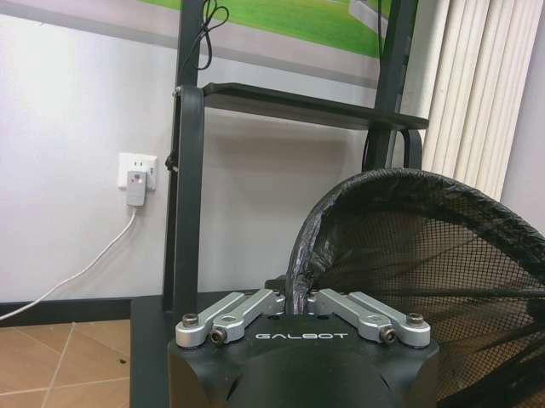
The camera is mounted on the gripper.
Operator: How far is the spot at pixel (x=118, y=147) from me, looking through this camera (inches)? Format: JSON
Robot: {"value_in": 30.9}
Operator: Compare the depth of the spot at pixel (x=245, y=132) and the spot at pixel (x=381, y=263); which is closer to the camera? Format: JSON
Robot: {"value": "spot at pixel (x=381, y=263)"}
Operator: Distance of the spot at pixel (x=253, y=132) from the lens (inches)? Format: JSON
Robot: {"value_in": 34.7}
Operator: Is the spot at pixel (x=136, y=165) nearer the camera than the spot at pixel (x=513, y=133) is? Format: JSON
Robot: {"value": true}
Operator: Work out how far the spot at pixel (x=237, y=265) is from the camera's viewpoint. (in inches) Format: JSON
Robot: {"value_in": 37.3}
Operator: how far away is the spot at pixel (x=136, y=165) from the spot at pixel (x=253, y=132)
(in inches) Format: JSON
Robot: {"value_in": 11.9}
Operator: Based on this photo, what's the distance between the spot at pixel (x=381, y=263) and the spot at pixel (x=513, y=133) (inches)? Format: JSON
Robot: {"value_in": 39.4}
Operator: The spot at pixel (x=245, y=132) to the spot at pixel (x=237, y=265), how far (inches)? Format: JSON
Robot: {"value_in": 14.6}
